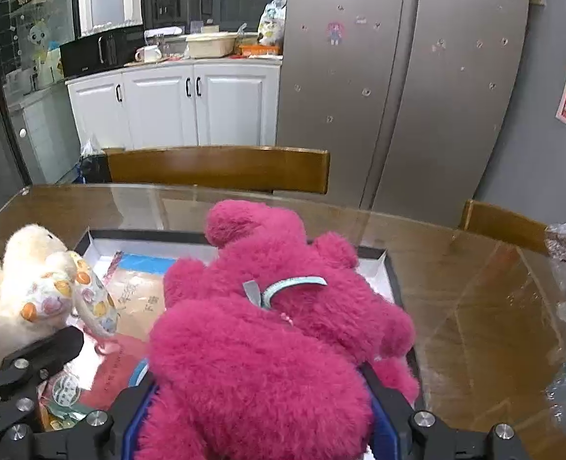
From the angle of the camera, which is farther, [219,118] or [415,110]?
[219,118]

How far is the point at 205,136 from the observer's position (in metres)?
1.590

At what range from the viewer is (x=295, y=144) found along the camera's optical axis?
116.2 centimetres

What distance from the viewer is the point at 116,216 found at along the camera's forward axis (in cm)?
35.7

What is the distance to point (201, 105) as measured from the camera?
1471 millimetres

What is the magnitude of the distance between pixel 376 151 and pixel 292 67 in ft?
1.507

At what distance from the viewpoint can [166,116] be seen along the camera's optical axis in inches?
59.36

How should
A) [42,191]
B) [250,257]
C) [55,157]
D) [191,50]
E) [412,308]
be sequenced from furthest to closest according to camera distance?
[55,157] > [191,50] > [42,191] > [412,308] > [250,257]

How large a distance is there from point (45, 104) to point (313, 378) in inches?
86.68

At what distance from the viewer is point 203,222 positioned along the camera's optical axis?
1.161ft

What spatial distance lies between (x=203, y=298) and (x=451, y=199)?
135.0 centimetres

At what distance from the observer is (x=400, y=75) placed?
0.919 m

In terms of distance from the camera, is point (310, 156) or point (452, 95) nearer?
point (310, 156)

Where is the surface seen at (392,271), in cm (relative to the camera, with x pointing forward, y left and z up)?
(26.3, -10.2, -3.6)

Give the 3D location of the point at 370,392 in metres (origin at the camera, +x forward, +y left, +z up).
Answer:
(0.083, -0.030, -0.051)

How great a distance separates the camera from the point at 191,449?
0.207 ft

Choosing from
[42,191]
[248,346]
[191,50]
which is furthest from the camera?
[191,50]

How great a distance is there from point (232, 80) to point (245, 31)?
40.6 cm

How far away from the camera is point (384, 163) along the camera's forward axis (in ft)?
3.795

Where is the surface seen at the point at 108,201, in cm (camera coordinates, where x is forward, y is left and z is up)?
(38.5, 25.4, 5.1)

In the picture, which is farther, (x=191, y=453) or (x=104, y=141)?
(x=104, y=141)

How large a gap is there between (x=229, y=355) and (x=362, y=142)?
1147 millimetres

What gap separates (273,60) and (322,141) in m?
0.567
